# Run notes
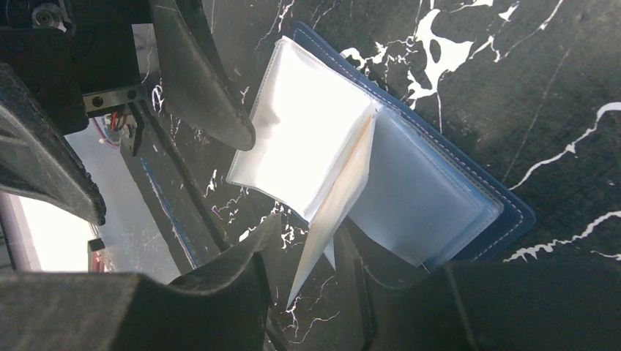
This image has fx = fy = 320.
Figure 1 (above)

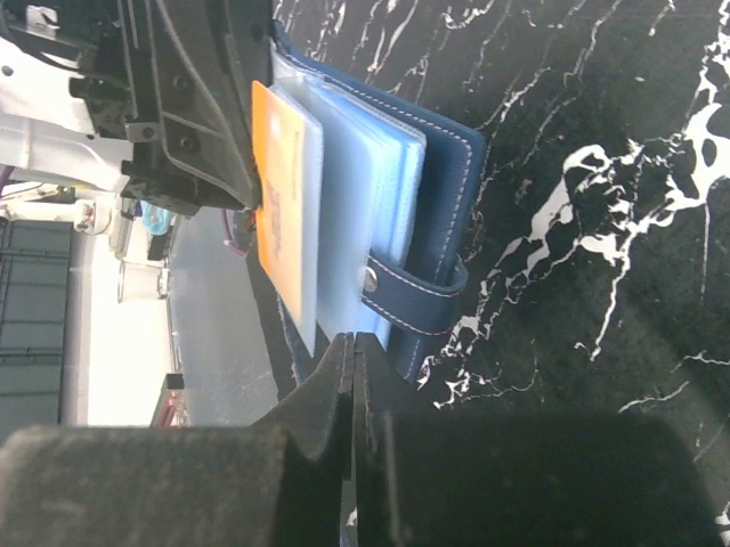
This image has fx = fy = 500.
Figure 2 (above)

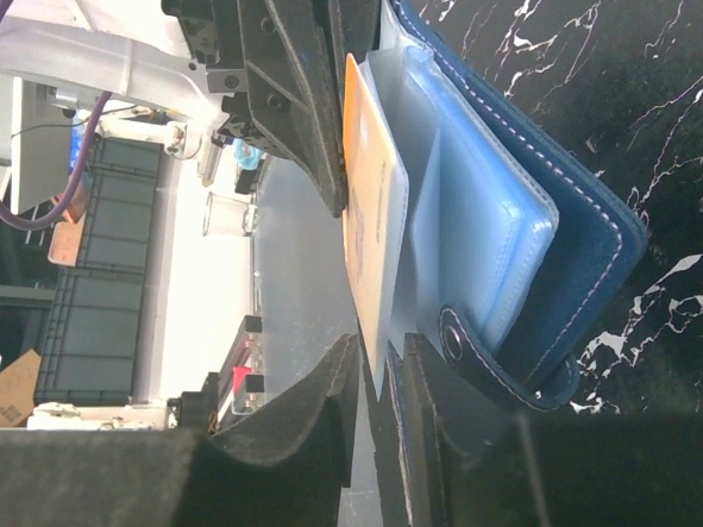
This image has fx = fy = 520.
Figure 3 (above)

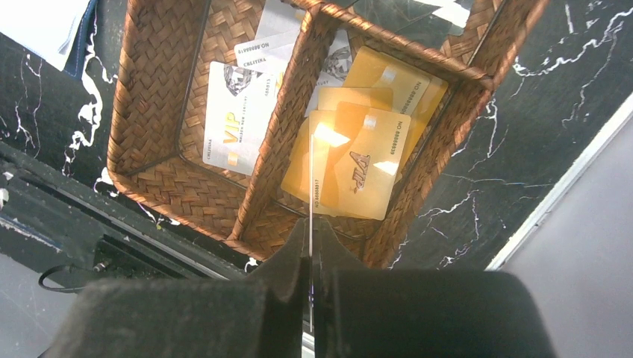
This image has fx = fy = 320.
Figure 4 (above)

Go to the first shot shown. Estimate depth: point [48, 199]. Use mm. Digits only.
121
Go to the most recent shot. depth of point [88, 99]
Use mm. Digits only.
292
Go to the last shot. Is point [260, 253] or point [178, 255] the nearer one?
point [260, 253]
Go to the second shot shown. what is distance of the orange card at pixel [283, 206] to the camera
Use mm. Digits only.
188
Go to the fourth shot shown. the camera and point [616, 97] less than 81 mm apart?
Nope.
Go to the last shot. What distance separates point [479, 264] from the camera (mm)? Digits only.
259
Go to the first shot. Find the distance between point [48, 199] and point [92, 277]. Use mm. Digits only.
118
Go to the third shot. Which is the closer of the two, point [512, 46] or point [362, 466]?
point [512, 46]
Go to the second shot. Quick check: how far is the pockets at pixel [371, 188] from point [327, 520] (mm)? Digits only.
110
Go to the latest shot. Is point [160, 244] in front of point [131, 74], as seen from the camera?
Nope.
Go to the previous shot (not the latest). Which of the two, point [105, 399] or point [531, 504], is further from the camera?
point [105, 399]
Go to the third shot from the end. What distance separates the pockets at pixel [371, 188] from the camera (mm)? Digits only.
151
